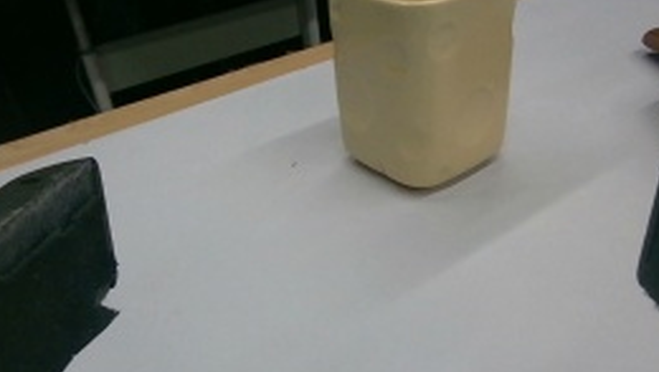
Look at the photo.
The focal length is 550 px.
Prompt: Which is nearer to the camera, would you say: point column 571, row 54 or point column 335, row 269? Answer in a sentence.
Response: From the camera's viewpoint, the closer of point column 571, row 54 and point column 335, row 269 is point column 335, row 269.

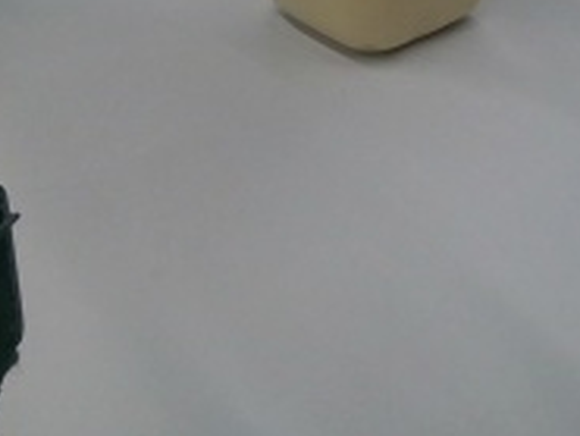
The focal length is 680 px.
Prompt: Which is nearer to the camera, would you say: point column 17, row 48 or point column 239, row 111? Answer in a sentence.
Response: From the camera's viewpoint, the closer of point column 17, row 48 and point column 239, row 111 is point column 239, row 111.

